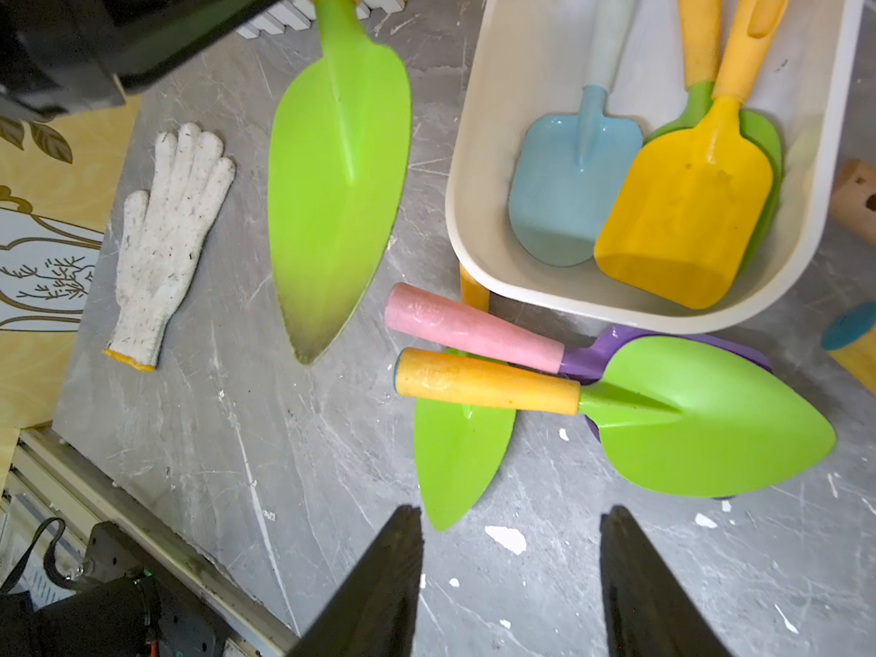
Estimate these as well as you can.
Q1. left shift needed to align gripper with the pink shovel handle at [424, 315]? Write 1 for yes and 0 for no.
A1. 1

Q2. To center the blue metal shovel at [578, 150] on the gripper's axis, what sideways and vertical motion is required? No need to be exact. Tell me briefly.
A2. Adjust 0.05 m right and 0.05 m up.

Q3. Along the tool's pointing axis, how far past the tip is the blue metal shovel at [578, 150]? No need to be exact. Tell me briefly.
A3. About 0.20 m, forward only.

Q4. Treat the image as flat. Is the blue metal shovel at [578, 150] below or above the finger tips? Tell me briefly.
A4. The blue metal shovel at [578, 150] appears above the finger tips in the image.

